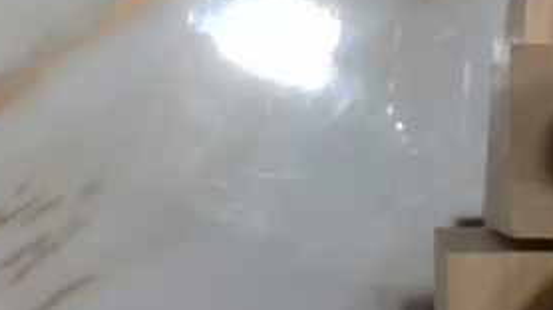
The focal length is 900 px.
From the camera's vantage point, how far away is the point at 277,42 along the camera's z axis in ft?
1.057

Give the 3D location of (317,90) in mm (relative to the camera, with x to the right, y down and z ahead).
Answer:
(15, -23, 322)

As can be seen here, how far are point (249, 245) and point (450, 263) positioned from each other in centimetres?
12.8

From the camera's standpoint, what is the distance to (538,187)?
0.704ft

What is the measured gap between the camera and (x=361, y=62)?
31.9 cm

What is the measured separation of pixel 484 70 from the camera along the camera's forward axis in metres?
0.313

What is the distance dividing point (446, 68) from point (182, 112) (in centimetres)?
9.6

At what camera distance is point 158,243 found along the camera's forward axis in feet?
1.097

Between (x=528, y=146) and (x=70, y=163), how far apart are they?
0.183 m

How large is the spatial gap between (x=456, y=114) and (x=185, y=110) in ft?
0.319

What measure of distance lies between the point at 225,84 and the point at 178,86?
17 mm

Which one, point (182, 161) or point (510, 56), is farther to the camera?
point (182, 161)

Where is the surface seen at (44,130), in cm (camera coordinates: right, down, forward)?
(-8.3, -0.9, 33.7)

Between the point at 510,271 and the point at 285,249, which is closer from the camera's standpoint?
the point at 510,271

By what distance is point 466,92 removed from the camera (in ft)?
1.031

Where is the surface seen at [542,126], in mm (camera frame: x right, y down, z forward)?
(64, -7, 214)

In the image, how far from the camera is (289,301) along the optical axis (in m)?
0.329

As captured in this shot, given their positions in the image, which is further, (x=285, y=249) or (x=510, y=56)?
(x=285, y=249)

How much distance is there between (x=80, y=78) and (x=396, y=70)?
114 mm

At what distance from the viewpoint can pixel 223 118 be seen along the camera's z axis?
327 mm

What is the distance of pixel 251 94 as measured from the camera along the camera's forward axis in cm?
32.5
